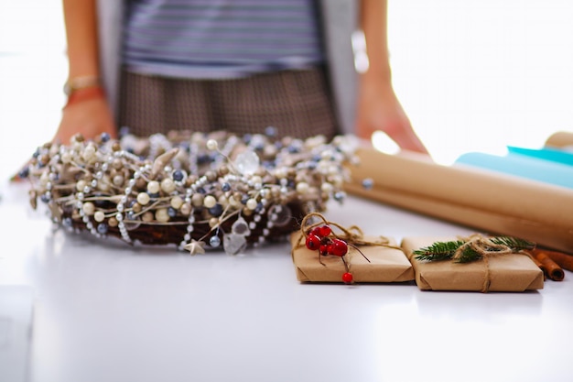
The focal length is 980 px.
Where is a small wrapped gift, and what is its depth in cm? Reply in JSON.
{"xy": [472, 271], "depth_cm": 90.2}
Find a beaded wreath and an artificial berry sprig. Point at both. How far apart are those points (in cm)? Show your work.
Beaded wreath: at (189, 187), depth ~ 97.8 cm
Artificial berry sprig: at (329, 245), depth ~ 91.3 cm
Difference in the image plane ~ 14.8 cm
Depth difference = 97.8 - 91.3 = 6.5 cm
Total distance = sqrt(difference in the image plane**2 + depth difference**2) = sqrt(14.8**2 + 6.5**2) = 16.2 cm
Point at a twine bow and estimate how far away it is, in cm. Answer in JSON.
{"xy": [344, 234], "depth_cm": 96.1}
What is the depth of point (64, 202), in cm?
101.0
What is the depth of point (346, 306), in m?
0.874
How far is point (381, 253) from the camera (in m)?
0.942
